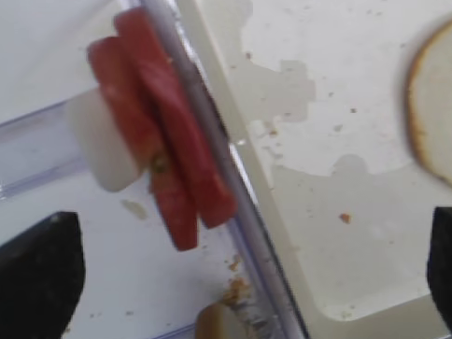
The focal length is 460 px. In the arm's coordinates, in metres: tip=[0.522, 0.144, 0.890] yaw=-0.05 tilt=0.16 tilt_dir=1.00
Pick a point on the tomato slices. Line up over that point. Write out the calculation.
Tomato slices: pixel (155, 148)
Going straight down, the gripper lands at: (237, 144)
Offset right in the image ≈ -0.034 m
Offset up in the image ≈ 0.010 m
Image right, in the arm's axes = (cos(yaw), sin(yaw)) = (cos(-0.05), sin(-0.05)) = (0.999, -0.050)
Image up, in the arm's axes = (-sin(yaw), cos(yaw)) = (0.050, 0.999)
Move = offset right × image right + offset up × image up = -0.034 × (0.999, -0.050) + 0.010 × (0.050, 0.999) = (-0.033, 0.012) m
Target = tip + move = (0.522, 0.144) + (-0.033, 0.012) = (0.489, 0.156) m
Length of the move = √((-0.033)² + 0.012²) = 0.035 m
Lined up already (within 0.02 m)? 0.035 ≥ 0.02, so no
